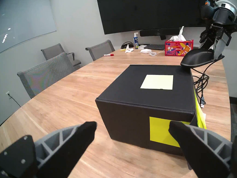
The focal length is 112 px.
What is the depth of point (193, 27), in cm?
113.6
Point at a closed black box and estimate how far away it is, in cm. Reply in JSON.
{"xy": [146, 100], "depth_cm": 23.2}
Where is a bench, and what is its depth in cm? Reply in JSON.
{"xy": [66, 107], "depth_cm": 52.0}
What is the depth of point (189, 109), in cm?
19.3
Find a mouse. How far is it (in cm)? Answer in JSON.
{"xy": [196, 58], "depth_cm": 29.6}
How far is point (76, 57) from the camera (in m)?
2.32
